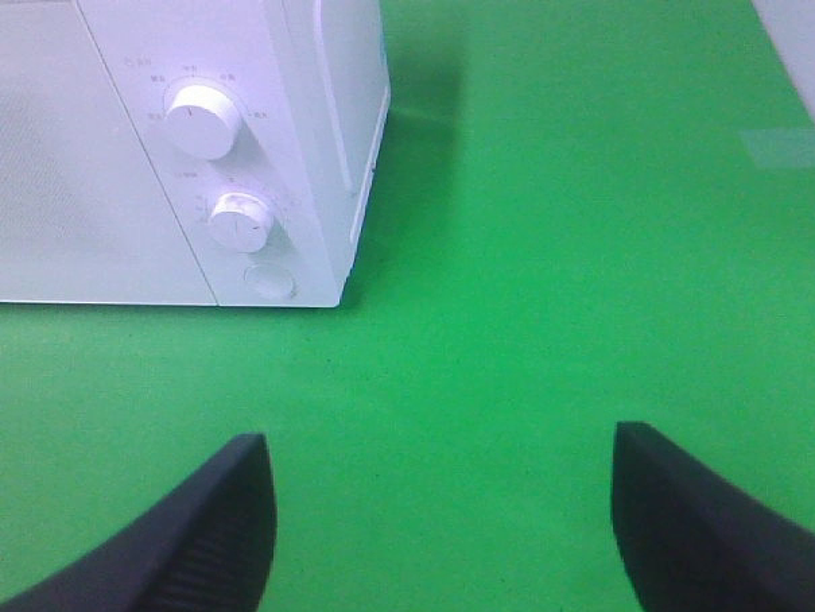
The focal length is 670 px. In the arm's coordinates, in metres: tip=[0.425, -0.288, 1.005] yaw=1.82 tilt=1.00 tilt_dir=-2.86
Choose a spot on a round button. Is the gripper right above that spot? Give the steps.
Round button: pixel (202, 120)
Where the gripper would land: below the image
Offset right in the image ≈ -0.123 m
Offset up in the image ≈ 0.247 m
Image right, in the arm's axes = (cos(yaw), sin(yaw)) = (cos(1.82), sin(1.82)) = (-0.247, 0.969)
Image up, in the arm's axes = (-sin(yaw), cos(yaw)) = (-0.969, -0.247)
Move = offset right × image right + offset up × image up = -0.123 × (-0.247, 0.969) + 0.247 × (-0.969, -0.247) = (-0.209, -0.180) m
Target = tip + move = (0.425, -0.288) + (-0.209, -0.180) = (0.216, -0.468) m
Length of the move = √((-0.209)² + (-0.180)²) = 0.276 m
Lined up (within 0.02 m)? 0.276 ≥ 0.02, so no
